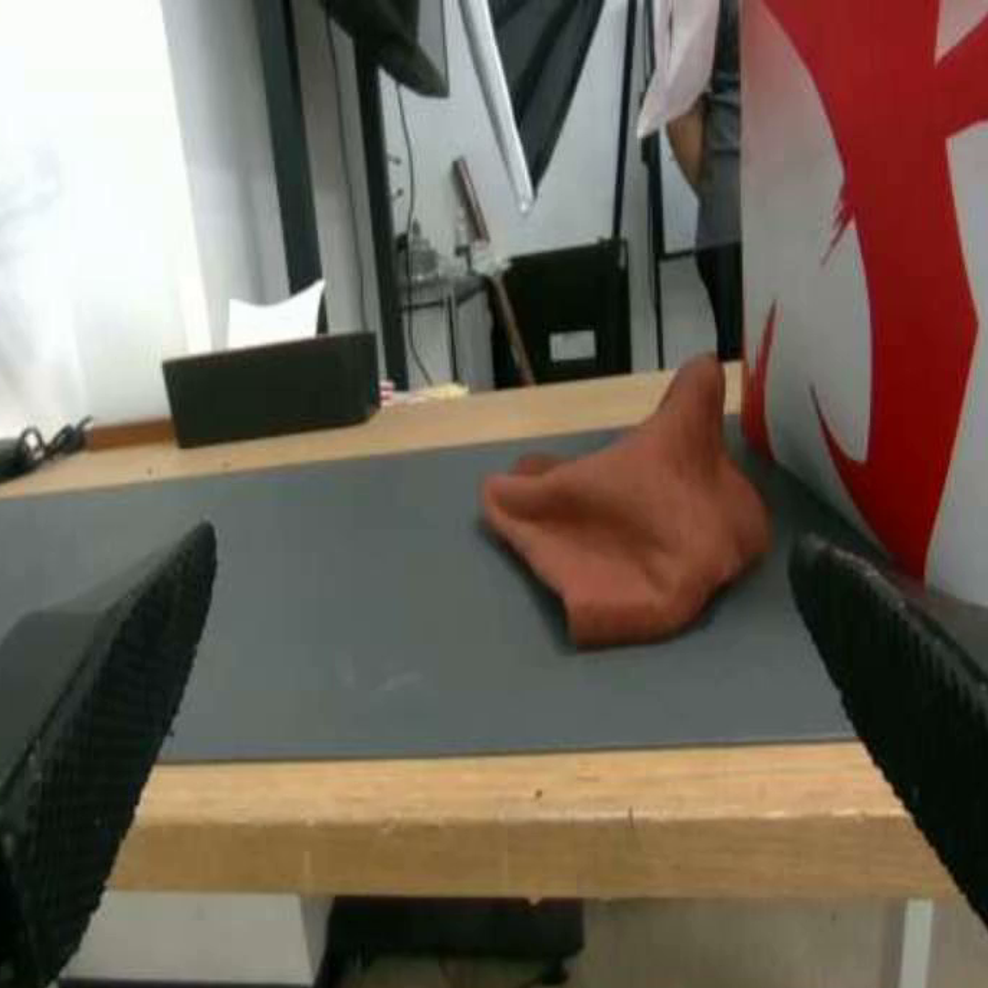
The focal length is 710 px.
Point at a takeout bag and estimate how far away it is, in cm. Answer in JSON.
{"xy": [942, 288], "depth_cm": 24.6}
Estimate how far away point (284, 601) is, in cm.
36.9
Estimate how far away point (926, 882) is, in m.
0.186
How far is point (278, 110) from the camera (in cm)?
96.9
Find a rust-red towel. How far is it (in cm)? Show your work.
Location: (642, 538)
Opposite edges: (537, 581), (738, 465)
Span in the image = √((738 − 537)² + (581 − 465)²) = 232 px
True span ≈ 10.1 cm
Depth = focal length × true span / span in the image = 710 × 10.1 / 232 = 30.9 cm
